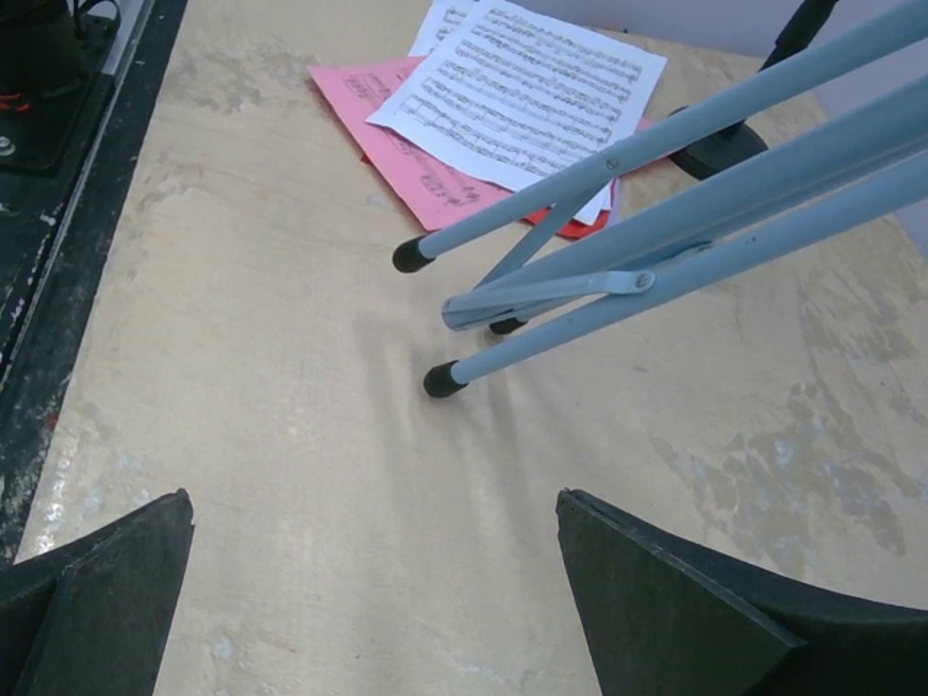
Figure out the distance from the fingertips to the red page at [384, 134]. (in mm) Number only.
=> 448
